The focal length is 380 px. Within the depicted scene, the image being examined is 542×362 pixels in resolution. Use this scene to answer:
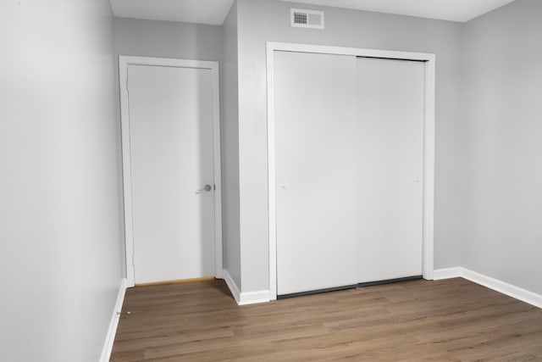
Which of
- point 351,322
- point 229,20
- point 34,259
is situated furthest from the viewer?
point 229,20

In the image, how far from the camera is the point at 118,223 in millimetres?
3445

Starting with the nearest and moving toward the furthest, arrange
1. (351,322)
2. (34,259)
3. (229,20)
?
(34,259) → (351,322) → (229,20)

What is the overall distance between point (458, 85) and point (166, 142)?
10.1 ft

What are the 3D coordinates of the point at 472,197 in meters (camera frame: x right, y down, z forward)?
(2.07, 0.17, 3.85)

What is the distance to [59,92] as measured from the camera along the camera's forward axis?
1.40 m

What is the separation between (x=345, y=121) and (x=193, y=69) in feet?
5.35

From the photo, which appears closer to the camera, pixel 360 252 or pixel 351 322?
pixel 351 322

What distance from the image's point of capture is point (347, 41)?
11.5 ft

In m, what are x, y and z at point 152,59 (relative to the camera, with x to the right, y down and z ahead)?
(-1.17, -1.19, 3.69)

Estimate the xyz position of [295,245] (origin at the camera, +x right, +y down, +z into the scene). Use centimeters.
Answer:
(22, 59, 344)

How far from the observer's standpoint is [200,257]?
12.9 ft

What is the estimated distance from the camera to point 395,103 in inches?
146

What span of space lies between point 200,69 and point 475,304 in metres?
3.38

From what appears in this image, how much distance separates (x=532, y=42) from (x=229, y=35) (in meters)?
2.64

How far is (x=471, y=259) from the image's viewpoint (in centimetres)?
388

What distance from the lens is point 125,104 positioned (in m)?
3.65

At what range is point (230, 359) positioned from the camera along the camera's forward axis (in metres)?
2.42

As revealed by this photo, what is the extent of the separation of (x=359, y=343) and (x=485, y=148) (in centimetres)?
233

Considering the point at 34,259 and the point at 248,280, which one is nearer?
the point at 34,259

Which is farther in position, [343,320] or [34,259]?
[343,320]

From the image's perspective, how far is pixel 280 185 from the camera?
338cm

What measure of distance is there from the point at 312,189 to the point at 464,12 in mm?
2260
